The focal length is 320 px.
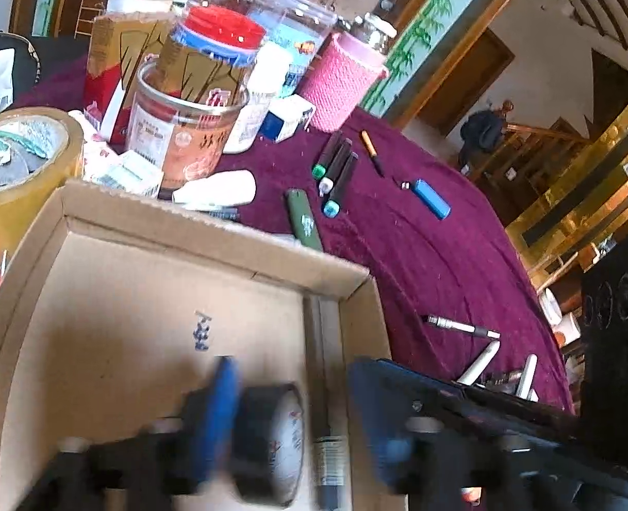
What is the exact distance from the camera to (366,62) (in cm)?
35.7

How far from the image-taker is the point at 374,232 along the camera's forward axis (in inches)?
13.38

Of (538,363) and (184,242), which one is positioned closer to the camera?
(184,242)

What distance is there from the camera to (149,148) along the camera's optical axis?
0.624 ft

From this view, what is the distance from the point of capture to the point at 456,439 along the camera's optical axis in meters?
0.067

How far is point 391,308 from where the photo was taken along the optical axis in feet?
0.908

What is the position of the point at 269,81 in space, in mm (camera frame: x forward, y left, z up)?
(254, 37, 157)

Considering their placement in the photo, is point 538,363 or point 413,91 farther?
point 413,91

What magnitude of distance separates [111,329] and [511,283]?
598 millimetres

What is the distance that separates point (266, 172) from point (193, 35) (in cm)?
17.0

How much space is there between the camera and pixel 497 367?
32.0 centimetres

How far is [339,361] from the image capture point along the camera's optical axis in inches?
7.86

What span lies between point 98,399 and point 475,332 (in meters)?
0.357

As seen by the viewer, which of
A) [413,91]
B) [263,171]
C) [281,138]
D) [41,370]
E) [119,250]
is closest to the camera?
[41,370]

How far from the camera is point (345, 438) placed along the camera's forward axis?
0.545 ft

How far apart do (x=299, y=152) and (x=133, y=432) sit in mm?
329

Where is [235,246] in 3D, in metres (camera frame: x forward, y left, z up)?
(0.181, 0.045, 0.005)

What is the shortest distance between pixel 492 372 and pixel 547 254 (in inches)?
82.55

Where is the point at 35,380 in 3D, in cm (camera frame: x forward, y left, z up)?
(9.9, 13.3, -5.7)

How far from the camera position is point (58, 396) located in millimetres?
102

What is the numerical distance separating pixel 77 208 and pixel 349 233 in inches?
9.43

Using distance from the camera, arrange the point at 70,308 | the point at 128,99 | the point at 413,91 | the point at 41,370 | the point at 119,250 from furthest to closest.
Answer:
the point at 413,91
the point at 128,99
the point at 119,250
the point at 70,308
the point at 41,370

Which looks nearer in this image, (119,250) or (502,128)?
(119,250)
